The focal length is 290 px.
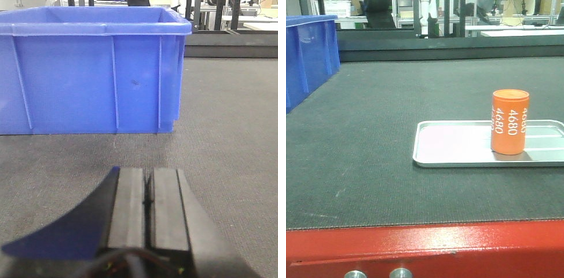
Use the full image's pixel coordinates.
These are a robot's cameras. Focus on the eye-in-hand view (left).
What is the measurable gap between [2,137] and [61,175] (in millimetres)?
158

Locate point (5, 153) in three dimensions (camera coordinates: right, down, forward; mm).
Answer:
(-191, 21, 416)

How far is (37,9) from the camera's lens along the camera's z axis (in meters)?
0.68

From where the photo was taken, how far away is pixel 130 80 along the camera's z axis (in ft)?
1.38

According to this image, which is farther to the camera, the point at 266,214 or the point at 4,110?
the point at 4,110

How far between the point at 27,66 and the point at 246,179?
0.33m

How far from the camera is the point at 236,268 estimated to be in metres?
0.06

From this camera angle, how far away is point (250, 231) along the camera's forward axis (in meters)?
0.28

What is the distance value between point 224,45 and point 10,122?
77.3cm

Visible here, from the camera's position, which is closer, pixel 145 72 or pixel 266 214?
pixel 266 214

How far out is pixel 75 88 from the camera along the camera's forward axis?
425 mm

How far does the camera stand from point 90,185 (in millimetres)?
348

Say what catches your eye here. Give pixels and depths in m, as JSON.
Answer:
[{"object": "blue crate", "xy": [78, 75], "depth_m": 0.414}]

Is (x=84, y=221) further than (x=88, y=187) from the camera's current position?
No

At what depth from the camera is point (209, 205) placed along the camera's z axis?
1.039 ft

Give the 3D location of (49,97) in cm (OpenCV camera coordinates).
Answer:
(-13.4, -6.2, 43.2)

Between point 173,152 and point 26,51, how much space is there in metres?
0.25

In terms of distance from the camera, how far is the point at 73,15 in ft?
2.63
